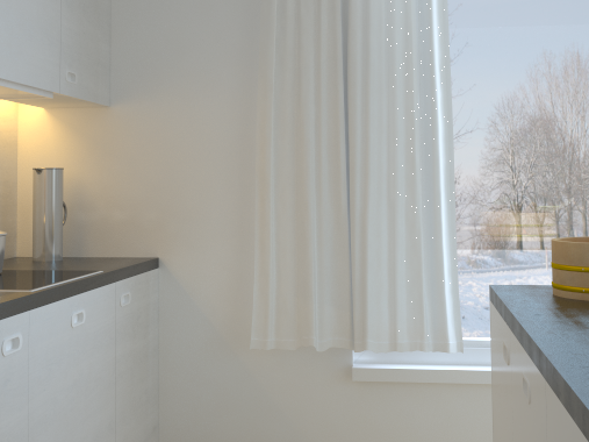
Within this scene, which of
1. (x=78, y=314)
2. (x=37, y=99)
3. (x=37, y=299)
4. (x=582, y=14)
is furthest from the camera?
(x=582, y=14)

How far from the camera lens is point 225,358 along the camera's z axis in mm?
4066

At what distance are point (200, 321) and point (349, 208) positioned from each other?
736 millimetres

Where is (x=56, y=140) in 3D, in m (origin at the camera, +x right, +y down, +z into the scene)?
(-0.96, -0.32, 4.11)

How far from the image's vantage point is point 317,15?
3.92 metres

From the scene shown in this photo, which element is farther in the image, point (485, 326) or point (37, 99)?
point (485, 326)

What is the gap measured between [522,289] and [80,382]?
1324 millimetres

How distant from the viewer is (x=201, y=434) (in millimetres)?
4086

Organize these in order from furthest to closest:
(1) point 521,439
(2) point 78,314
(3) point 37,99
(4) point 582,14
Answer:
(4) point 582,14 → (3) point 37,99 → (2) point 78,314 → (1) point 521,439

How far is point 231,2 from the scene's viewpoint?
4.01m

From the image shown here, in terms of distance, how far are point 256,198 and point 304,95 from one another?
436mm

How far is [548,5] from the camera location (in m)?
3.97

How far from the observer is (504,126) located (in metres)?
4.01

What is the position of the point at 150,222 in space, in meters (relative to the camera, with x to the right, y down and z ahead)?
(-0.57, 0.01, 4.08)

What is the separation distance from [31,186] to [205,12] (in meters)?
0.99

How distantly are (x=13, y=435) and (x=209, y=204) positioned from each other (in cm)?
161

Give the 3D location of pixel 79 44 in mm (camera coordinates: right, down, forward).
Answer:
(-786, -641, 3687)

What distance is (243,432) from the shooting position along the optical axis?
13.3ft

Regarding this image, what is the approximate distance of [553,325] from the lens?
6.87 ft

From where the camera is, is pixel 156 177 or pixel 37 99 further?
pixel 156 177

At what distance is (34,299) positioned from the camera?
2.72 m

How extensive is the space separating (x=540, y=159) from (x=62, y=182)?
1844 millimetres
